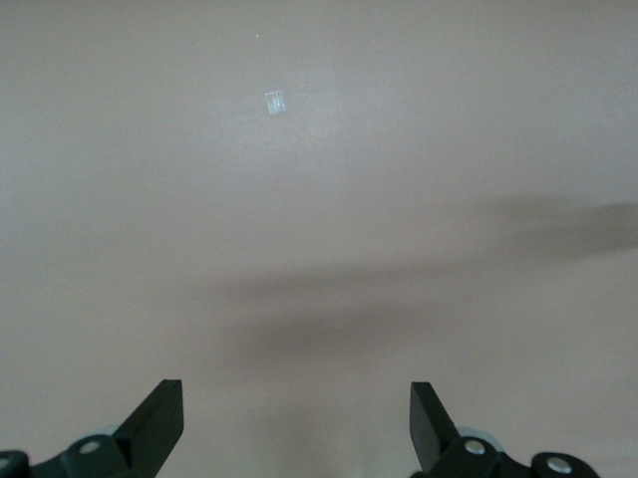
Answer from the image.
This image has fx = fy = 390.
How far into the scene is the spot at (x=28, y=69), counting from the camera? A rough figure will do. -> 0.53 meters
From where this photo was taken, how far away is the spot at (x=36, y=52)? A rough figure will do. -> 0.53 meters
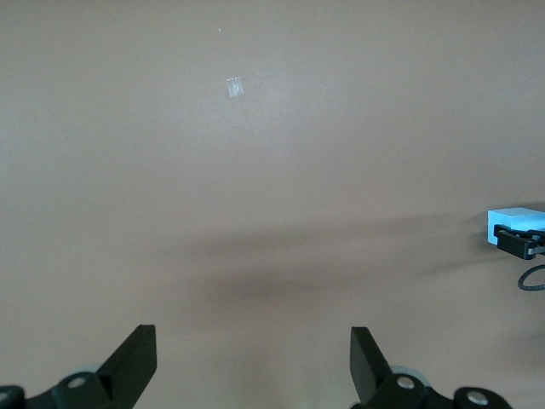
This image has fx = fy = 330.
How far into the scene is the spot at (x=107, y=391), counting from the camera? A rough figure will do. -> 0.11 meters
From where this photo was taken, how far away is the spot at (x=149, y=18)? A rough figure will do. -> 0.52 meters
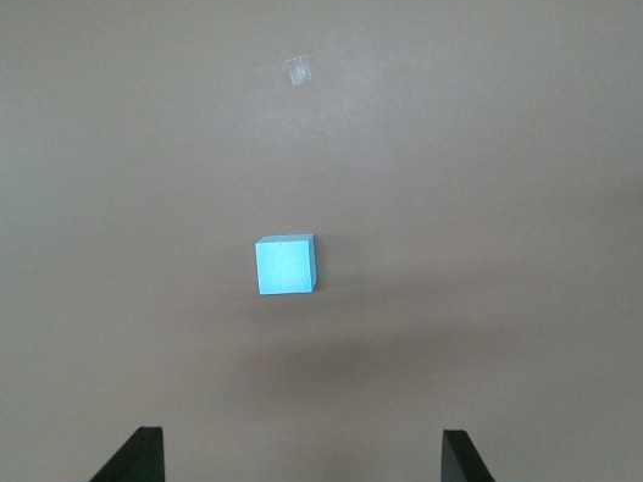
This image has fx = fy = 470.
How far into the scene is the spot at (x=430, y=403), counting from the camera? A rough figure will do. -> 0.61 meters
From where this photo was taken, how far away is the spot at (x=598, y=57)? A rough figure will do. -> 0.53 meters
